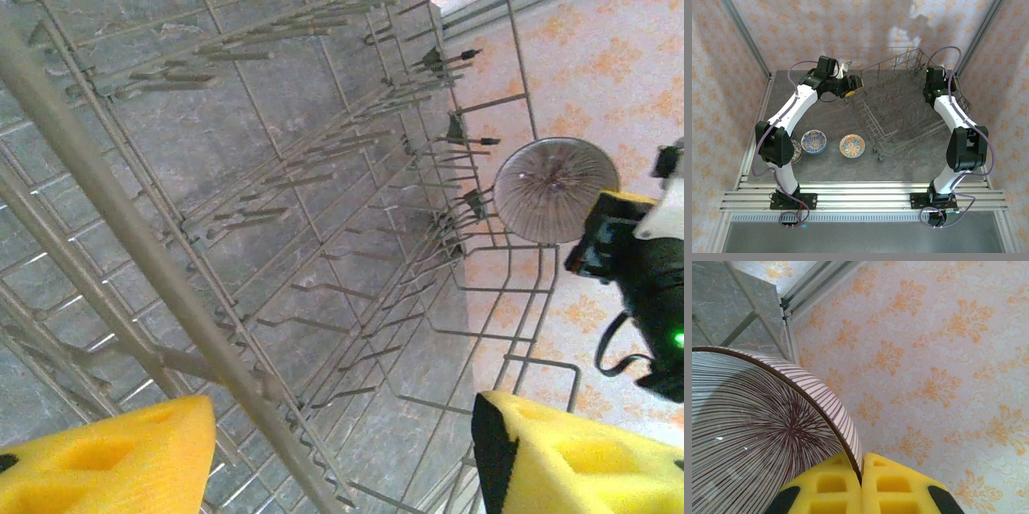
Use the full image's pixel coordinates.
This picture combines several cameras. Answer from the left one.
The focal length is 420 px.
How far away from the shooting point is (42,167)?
0.257 meters

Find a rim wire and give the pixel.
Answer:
(161, 278)

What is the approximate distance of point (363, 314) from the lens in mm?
480

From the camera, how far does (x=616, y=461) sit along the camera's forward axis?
0.219ft

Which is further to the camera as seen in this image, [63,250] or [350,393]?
[350,393]

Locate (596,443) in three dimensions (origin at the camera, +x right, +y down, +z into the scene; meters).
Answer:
(0.043, 0.031, 0.069)

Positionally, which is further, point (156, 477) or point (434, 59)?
point (434, 59)

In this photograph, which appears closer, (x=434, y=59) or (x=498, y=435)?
(x=498, y=435)

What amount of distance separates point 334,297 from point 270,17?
27.9 centimetres

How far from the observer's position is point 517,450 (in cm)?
7.0

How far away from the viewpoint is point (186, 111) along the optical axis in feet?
1.082

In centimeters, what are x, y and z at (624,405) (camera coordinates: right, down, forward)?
(43.0, 22.0, 62.2)

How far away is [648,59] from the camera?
54.6 cm

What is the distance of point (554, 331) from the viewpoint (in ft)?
2.206

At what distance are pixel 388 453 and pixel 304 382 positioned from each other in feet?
0.605

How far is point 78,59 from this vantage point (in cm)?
26.7

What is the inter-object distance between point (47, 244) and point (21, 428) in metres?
0.229

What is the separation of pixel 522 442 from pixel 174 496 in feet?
0.201
